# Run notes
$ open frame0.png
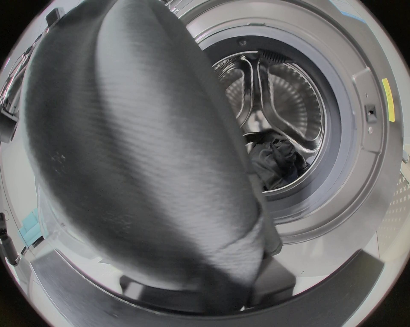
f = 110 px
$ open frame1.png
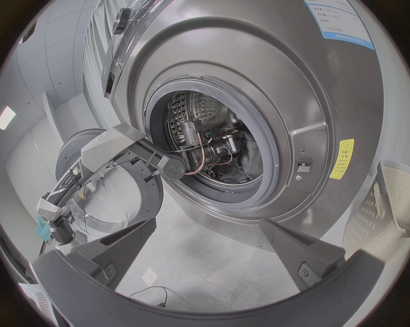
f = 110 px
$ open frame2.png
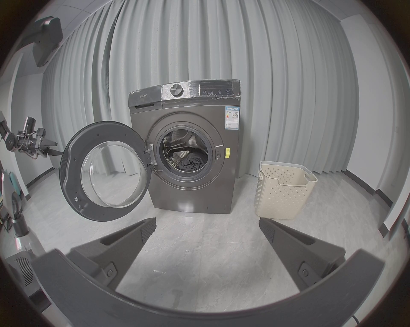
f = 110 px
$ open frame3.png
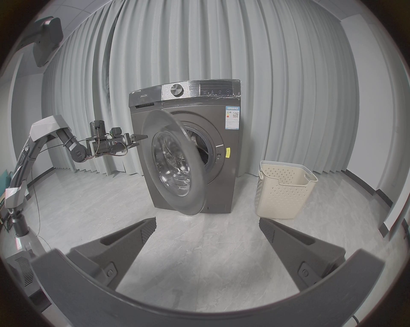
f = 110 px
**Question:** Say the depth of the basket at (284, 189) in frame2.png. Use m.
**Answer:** Approximately 0.578 meters.

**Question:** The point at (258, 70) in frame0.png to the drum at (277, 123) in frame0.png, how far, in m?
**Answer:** Approximately 0.207 meters.

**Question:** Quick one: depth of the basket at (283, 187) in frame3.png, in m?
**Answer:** Approximately 0.575 meters.

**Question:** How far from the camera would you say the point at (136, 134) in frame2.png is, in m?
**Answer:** Approximately 0.501 meters.

